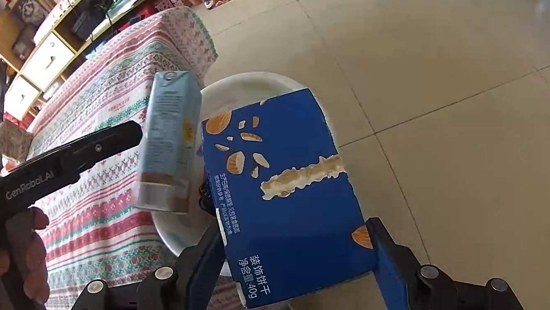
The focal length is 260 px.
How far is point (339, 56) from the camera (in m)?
0.623
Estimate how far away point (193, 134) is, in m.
0.196
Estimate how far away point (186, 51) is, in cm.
44.2
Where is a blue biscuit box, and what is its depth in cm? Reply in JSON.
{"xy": [287, 206], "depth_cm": 10.1}
